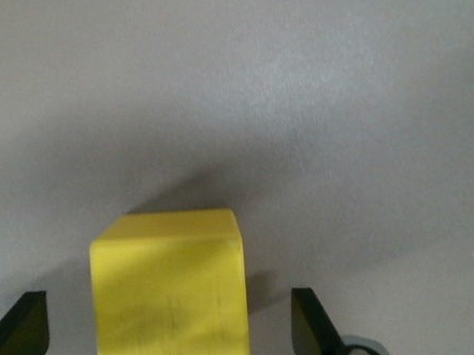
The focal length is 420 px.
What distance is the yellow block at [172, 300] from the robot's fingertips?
roughly 1.0 inches
